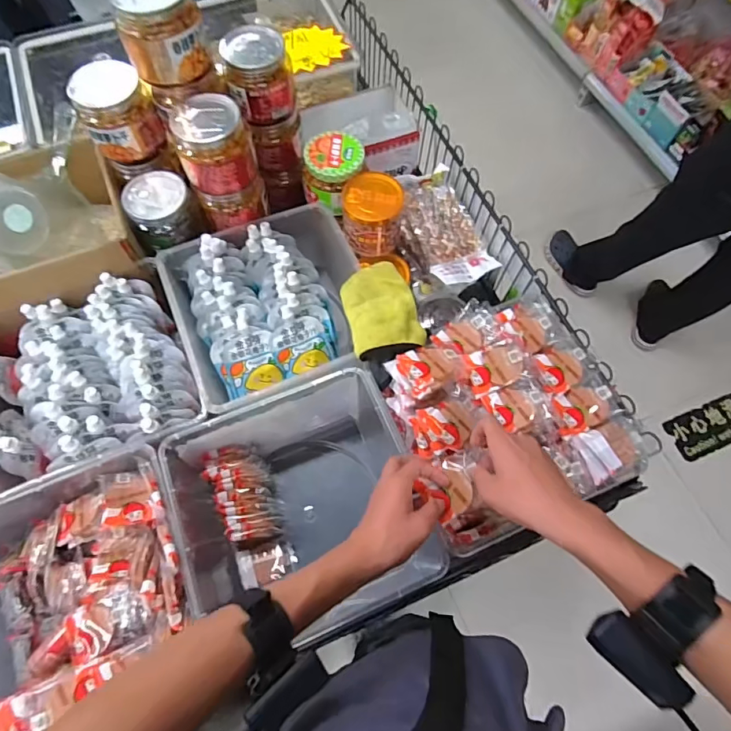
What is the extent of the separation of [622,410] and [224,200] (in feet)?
2.195

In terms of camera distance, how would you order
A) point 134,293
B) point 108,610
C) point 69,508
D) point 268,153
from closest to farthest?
point 108,610
point 69,508
point 134,293
point 268,153

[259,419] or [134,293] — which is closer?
[259,419]

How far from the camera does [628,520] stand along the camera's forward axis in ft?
4.448

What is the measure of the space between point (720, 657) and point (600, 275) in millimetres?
1328

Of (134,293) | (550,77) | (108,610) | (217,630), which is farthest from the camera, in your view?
(550,77)

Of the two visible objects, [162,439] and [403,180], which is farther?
[403,180]

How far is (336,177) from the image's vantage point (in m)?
0.737

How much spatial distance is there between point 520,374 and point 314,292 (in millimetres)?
352

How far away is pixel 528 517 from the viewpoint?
431mm

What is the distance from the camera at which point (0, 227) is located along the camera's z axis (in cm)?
67.8

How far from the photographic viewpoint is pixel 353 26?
978 mm

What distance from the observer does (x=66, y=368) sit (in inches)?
26.20

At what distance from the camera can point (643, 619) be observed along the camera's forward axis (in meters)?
0.358

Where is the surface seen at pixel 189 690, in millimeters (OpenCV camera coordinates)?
(-123, 228, 323)

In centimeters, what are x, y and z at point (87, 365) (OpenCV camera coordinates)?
(-42.5, 0.0, 70.3)

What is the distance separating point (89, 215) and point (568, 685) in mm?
1544

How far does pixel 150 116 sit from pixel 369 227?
0.370m

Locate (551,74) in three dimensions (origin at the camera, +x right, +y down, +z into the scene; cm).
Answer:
(75.5, -118.0, 186.9)

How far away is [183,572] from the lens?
1.831ft

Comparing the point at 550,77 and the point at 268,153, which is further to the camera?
the point at 550,77

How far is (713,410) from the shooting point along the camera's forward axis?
4.528 feet

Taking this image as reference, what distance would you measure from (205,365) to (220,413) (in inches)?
3.89
